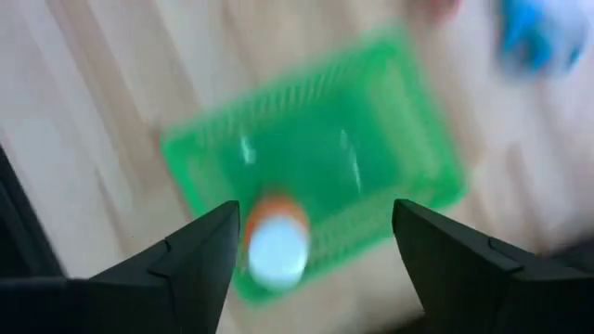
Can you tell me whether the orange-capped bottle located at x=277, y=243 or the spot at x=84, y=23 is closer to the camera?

orange-capped bottle located at x=277, y=243

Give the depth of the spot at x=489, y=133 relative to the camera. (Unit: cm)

24.8

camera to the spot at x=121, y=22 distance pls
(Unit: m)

0.222

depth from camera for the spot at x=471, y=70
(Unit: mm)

245

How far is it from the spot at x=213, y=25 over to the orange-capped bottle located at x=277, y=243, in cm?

17.5

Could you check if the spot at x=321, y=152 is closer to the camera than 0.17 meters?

No.

